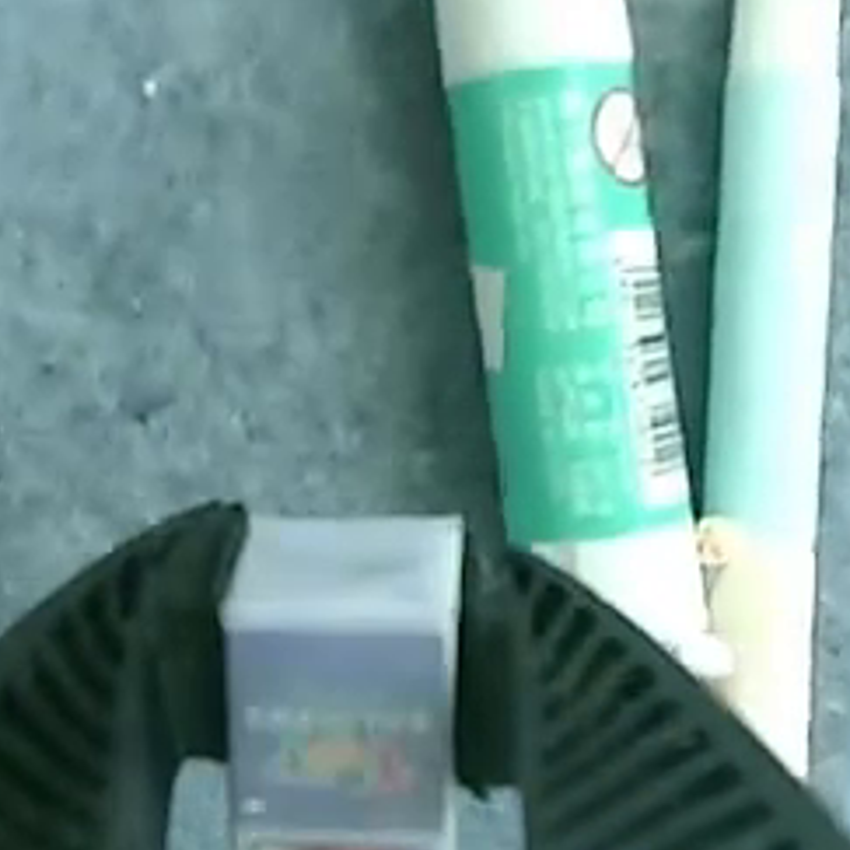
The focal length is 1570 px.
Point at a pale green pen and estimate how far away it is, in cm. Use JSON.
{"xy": [785, 64], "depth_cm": 16.6}
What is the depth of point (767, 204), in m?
0.167
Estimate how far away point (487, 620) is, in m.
0.120
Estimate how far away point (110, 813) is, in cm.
9.7
